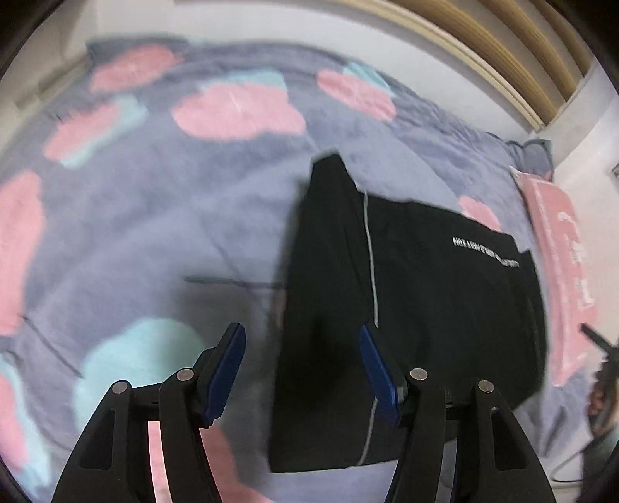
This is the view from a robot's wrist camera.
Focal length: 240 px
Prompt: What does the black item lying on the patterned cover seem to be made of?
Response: It seems to be made of fabric.

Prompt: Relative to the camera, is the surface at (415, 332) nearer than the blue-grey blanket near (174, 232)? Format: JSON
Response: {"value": true}

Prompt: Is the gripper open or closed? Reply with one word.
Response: Open

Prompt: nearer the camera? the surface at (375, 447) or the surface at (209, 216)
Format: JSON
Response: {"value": "surface at (375, 447)"}

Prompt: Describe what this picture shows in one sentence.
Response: A black garment lies on a blue-grey bed cover with pink and pale teal patches, with black and blue gripper fingers in the foreground.

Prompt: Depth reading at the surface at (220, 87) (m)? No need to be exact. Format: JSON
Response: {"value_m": 0.34}

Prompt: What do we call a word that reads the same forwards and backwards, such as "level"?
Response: It is called a palindrome.

